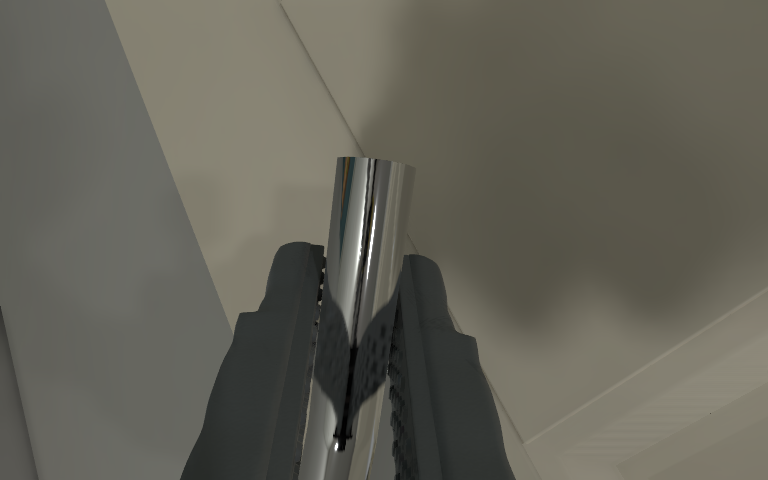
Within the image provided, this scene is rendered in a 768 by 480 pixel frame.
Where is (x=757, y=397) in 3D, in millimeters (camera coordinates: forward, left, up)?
(149, -82, -34)

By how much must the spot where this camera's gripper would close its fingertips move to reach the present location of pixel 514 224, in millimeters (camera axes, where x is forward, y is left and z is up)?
(13, -41, 14)

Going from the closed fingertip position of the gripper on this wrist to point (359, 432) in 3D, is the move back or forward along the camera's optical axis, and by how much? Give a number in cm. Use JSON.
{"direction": "back", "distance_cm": 3.2}

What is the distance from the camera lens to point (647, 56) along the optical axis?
15.4 cm

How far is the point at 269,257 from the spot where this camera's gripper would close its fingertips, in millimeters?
101

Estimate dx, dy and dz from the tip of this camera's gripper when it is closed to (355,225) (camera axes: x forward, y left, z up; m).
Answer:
(-0.033, -0.001, 0.013)

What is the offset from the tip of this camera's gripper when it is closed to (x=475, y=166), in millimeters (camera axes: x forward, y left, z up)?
(22, -32, 30)

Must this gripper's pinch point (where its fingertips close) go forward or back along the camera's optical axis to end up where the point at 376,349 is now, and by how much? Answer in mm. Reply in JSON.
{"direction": "back", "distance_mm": 31}

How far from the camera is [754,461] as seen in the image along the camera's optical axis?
14.8cm

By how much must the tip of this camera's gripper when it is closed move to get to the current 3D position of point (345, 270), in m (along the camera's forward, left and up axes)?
(-0.032, 0.001, 0.004)

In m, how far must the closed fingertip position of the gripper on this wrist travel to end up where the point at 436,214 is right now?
0.04

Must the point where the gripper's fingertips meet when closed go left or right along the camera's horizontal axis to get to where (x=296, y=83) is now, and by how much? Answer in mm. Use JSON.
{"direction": "left", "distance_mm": 25}

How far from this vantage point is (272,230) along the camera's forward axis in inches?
10.24

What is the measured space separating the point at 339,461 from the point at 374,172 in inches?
2.28

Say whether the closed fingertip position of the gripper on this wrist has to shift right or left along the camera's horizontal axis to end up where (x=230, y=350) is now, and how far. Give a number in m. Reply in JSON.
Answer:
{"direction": "left", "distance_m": 0.019}

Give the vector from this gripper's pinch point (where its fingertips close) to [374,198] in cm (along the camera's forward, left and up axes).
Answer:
(-3.3, -0.5, 1.8)

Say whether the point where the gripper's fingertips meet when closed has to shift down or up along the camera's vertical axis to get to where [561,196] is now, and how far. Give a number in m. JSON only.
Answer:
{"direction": "up", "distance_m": 0.021}

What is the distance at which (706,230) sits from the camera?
0.14 m
